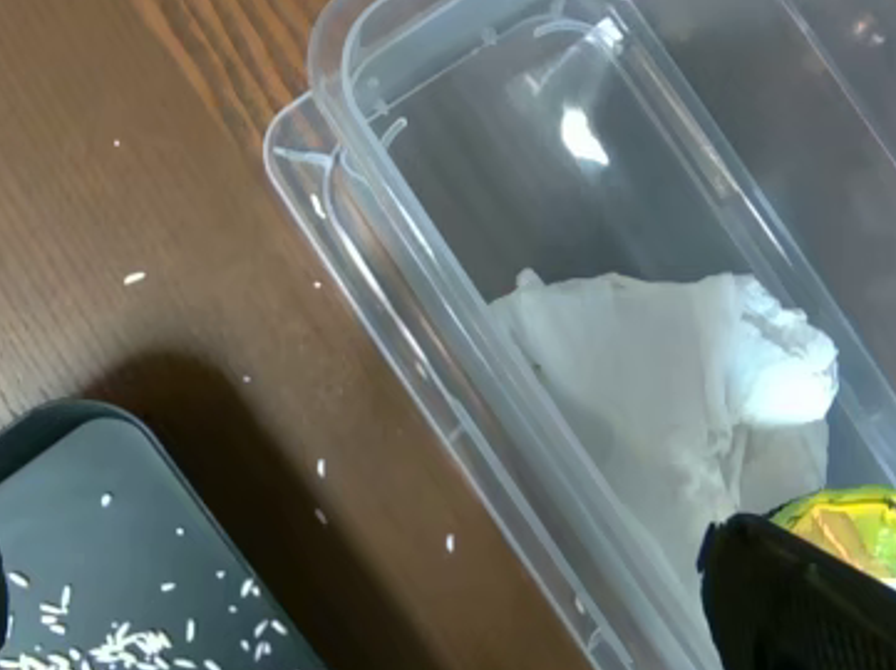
[request] What's the depth of the white tissue at (686, 373) in this frame?
[reply] The camera is 252 mm from the white tissue at (686, 373).
[request] Would you say the white tissue at (686, 373) is left or right of the gripper?
[reply] Pretty sure it's right.
